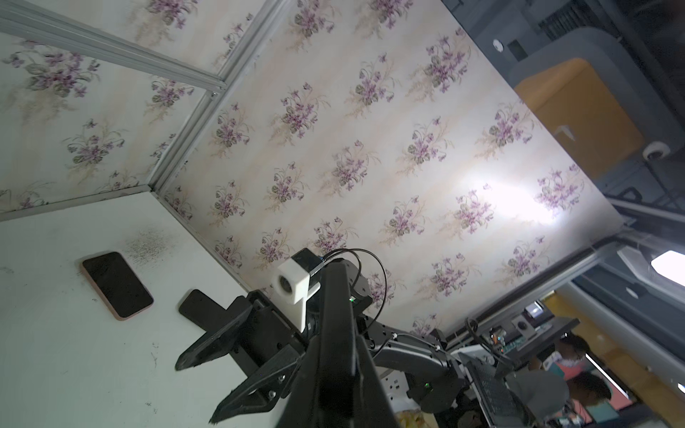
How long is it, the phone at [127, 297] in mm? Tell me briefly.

148 mm or so.

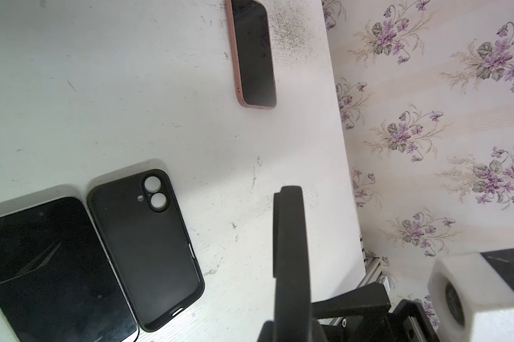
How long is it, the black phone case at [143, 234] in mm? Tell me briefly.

151 mm or so.

